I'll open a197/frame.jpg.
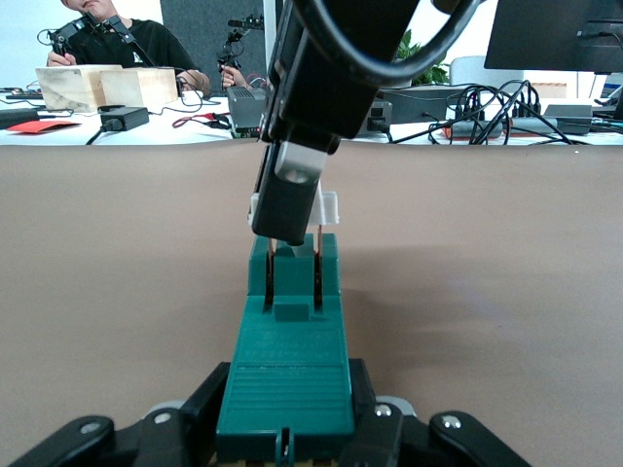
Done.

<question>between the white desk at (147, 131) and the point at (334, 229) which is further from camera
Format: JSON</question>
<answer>{"result": "white desk at (147, 131)"}</answer>
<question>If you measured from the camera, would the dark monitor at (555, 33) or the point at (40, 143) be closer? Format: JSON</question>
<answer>{"result": "point at (40, 143)"}</answer>
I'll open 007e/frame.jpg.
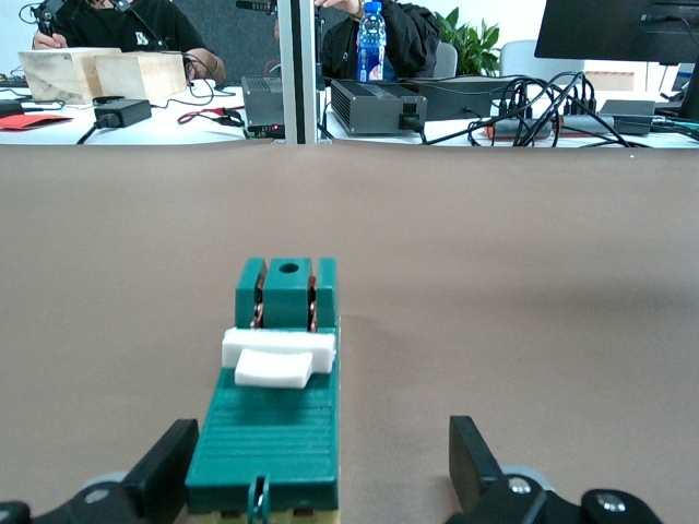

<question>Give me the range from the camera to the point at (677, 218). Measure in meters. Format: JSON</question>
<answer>{"result_m": 0.361}</answer>
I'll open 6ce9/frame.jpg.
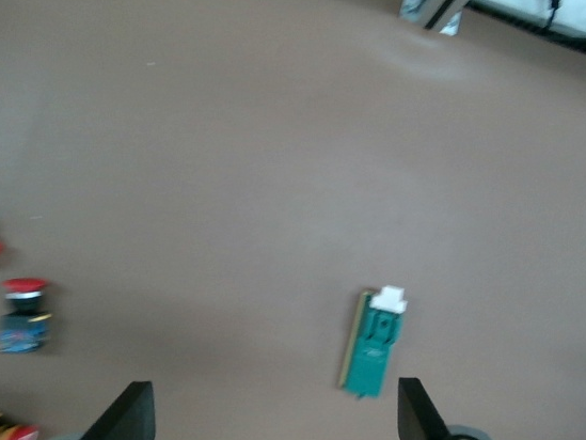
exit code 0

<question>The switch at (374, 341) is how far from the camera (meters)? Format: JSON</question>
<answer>{"result_m": 0.479}</answer>
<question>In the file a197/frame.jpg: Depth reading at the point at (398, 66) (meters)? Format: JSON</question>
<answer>{"result_m": 0.107}</answer>
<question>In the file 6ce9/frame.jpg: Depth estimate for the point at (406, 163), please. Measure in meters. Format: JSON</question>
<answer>{"result_m": 0.530}</answer>
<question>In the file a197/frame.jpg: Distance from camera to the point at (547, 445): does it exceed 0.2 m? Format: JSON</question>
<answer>{"result": false}</answer>
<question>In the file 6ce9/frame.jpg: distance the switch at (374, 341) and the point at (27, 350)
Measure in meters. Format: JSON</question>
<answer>{"result_m": 0.386}</answer>
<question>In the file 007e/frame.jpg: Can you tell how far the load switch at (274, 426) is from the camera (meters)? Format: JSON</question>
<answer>{"result_m": 0.130}</answer>
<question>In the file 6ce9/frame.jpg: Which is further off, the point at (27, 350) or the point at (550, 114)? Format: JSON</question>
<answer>{"result": "point at (550, 114)"}</answer>
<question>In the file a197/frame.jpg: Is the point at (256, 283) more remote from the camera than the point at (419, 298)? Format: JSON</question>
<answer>{"result": false}</answer>
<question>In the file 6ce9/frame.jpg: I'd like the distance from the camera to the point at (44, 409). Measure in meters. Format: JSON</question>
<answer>{"result_m": 0.471}</answer>
